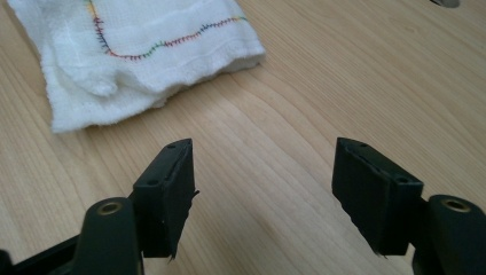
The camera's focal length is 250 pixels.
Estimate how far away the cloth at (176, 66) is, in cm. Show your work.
True size ≈ 13.0 cm
Endpoints: (41, 66), (250, 66)
Size in pixels = 250 − 41 = 209 px
Distance from the camera = focal length × true size ÷ size in pixels = 250 × 13.0 ÷ 209 = 15.6 cm
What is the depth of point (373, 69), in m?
0.210
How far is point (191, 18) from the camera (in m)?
0.166
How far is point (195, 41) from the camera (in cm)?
16.0
